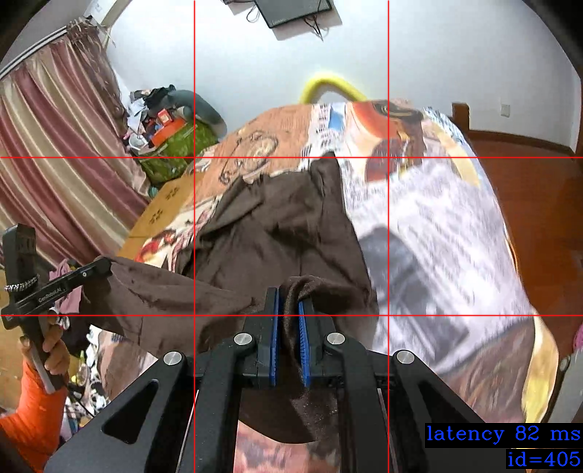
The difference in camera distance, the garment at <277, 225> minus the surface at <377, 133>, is -19 cm.
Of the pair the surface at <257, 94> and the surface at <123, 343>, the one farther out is the surface at <257, 94>.
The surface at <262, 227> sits 33 cm from the camera.
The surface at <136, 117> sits 139 cm from the camera.
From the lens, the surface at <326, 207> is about 29 cm away.
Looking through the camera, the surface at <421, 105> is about 104 cm away.
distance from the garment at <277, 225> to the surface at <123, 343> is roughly 34 cm
